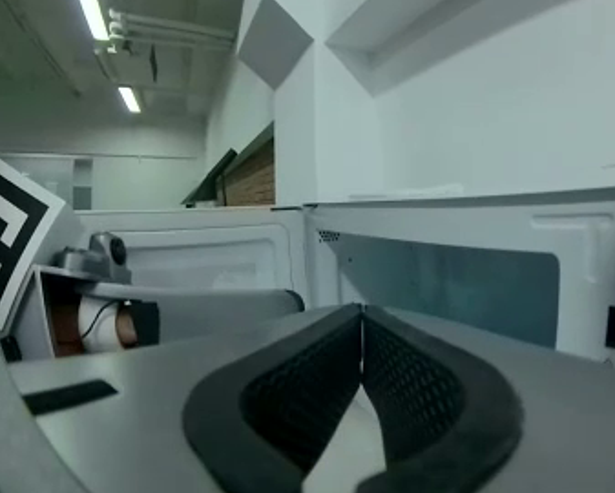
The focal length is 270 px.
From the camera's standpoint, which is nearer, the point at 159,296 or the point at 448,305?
the point at 159,296

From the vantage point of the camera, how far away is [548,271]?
0.305 m

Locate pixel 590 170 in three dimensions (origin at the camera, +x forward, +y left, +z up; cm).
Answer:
(26.9, -42.0, 8.9)

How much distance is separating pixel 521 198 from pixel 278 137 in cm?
97.7

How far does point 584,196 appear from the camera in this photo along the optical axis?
8.6cm

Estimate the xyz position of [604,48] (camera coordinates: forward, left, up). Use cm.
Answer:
(18.5, -43.2, 26.8)

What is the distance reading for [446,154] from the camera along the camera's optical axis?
525 millimetres

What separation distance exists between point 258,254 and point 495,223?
0.896ft

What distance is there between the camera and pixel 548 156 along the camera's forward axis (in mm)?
325

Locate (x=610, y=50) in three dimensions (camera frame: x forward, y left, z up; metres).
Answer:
(0.179, -0.436, 0.261)

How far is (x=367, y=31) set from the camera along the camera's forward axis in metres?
0.579

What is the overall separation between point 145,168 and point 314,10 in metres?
5.838

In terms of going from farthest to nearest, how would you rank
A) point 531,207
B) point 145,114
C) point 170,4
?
point 145,114, point 170,4, point 531,207

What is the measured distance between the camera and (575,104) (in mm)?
260

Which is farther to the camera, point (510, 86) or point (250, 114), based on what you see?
point (250, 114)

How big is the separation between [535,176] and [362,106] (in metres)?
0.512

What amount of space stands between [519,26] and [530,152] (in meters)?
0.245

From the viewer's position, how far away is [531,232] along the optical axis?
0.381 ft

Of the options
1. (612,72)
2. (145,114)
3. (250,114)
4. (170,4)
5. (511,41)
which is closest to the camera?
(612,72)

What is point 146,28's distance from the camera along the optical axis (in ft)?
7.055

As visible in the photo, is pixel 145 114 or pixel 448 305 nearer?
pixel 448 305

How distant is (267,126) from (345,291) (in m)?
1.215

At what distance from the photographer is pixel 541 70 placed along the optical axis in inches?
11.45
